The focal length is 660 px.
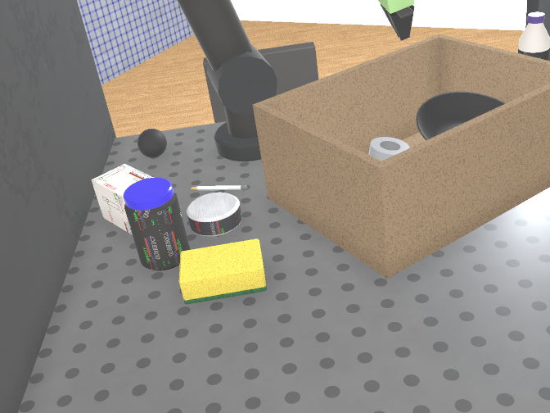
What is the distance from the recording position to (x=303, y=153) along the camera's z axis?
954 millimetres

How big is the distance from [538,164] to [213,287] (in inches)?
20.33

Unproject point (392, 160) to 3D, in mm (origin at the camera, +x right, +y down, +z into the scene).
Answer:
(145, -57, 817)

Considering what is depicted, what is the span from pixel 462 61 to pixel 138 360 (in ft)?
2.44

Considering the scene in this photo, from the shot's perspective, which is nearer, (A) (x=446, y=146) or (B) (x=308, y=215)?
(A) (x=446, y=146)

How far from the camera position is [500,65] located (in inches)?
42.76

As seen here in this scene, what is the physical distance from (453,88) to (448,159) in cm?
37.5

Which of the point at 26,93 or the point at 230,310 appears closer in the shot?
the point at 230,310

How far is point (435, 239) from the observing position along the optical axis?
0.92 metres

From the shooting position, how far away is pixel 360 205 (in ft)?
2.88

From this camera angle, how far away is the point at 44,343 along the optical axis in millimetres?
875

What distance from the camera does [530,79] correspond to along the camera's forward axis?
104.5cm

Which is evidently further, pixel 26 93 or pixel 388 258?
pixel 26 93

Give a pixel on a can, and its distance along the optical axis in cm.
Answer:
[214,214], 102.8 cm

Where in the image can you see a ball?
(151,142)

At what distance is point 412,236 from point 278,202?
0.27 m

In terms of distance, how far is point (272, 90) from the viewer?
1192mm

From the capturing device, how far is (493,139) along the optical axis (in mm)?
905

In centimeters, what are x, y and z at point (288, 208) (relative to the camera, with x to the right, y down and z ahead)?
(2.2, 0.3, 106.6)

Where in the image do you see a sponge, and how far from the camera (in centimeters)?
[222, 271], 89.0 centimeters
